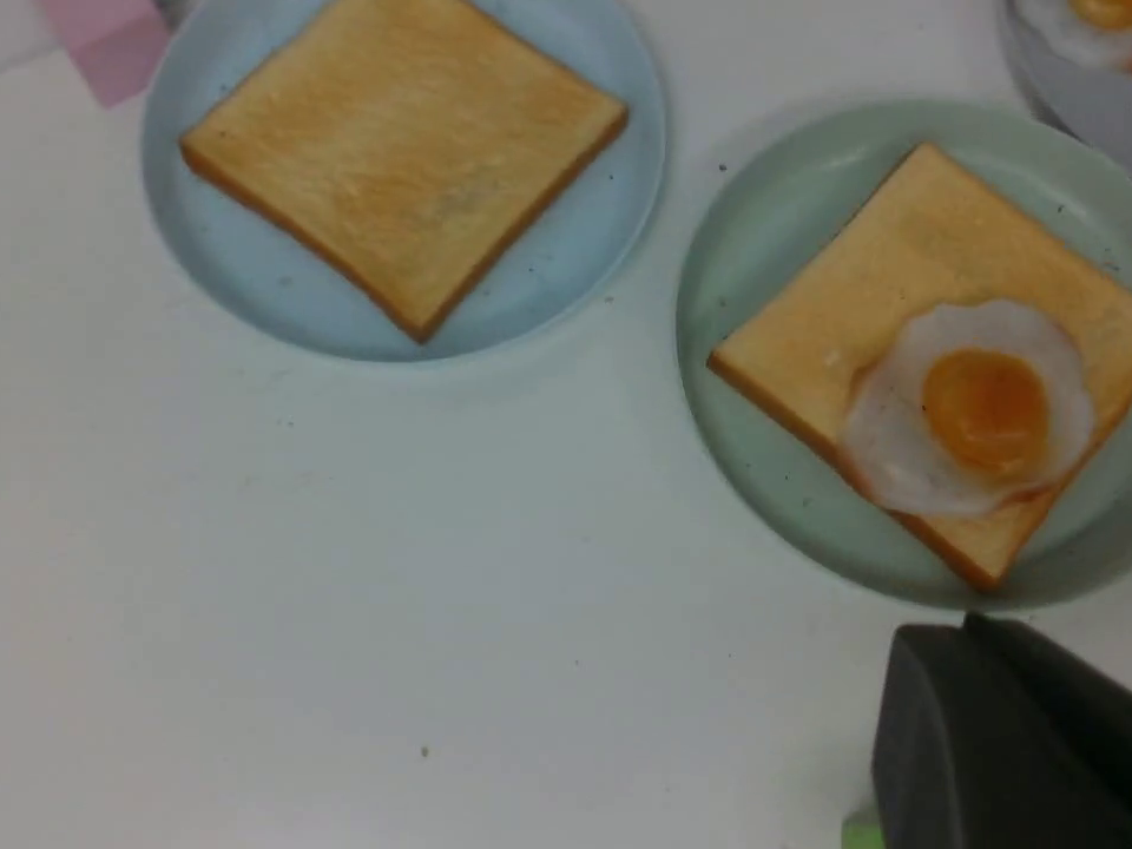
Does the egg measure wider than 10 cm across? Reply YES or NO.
NO
